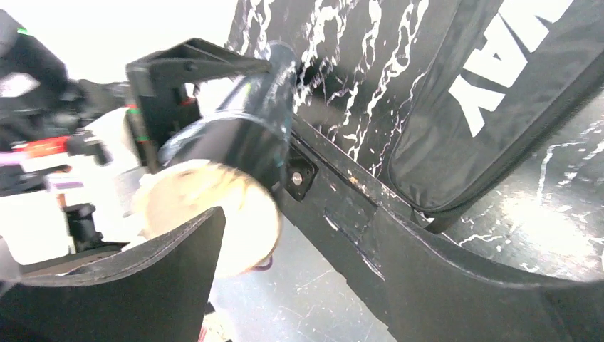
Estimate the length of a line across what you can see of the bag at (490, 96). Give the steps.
True span: about 12.6 cm
Endpoints: (430, 69), (555, 126)
Apparent span = sqrt((555 - 430)^2 + (126 - 69)^2) = 137 px
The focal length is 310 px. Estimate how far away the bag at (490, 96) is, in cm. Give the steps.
Distance = focal length * true span / apparent span = 310 * 12.6 / 137 = 28.5 cm
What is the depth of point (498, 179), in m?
0.290
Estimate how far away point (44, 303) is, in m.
0.048
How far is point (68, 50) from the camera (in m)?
0.534
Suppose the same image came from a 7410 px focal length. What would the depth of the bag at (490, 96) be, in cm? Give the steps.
Distance = focal length * true span / apparent span = 7410 * 12.6 / 137 = 681.5 cm
